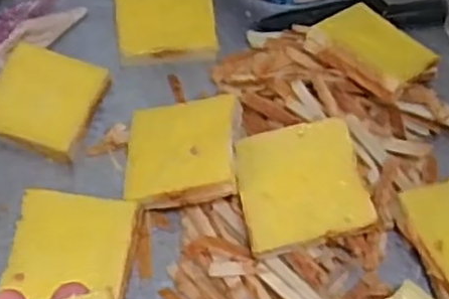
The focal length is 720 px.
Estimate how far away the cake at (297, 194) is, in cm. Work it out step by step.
Edges: (239, 201), (359, 170)
Actual size ≈ 11.3 cm
Apparent size = √((359 − 239)² + (201 − 170)²) = 124 px
Distance from the camera = focal length × actual size / apparent size = 720 × 11.3 / 124 = 65.6 cm
